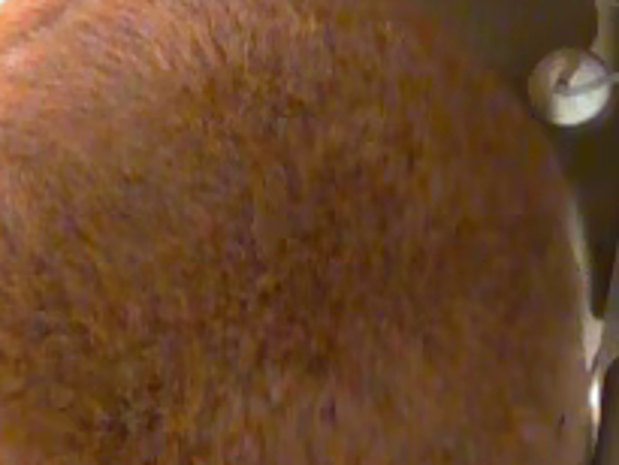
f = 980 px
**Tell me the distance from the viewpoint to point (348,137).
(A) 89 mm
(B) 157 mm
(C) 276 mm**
(A)

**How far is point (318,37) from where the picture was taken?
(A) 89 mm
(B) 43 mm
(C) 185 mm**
(A)

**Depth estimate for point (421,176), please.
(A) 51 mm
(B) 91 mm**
(B)

